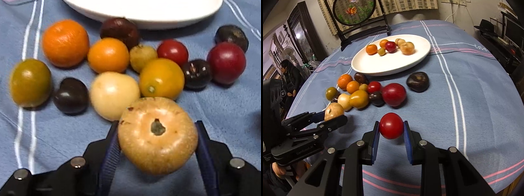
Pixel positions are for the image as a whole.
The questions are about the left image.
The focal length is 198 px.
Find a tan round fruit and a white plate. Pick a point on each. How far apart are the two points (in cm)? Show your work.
Tan round fruit: at (157, 139), depth ≈ 9.8 cm
White plate: at (144, 8), depth ≈ 25.6 cm
Difference across the image ≈ 12.2 cm
Depth difference = 25.6 − 9.8 = 15.8 cm
Total distance = √(difference across the image² + depth difference²) = √(12.2² + 15.8²) = 20.0 cm
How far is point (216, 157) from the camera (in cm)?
8.2
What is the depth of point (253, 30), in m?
0.279
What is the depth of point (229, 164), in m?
0.074
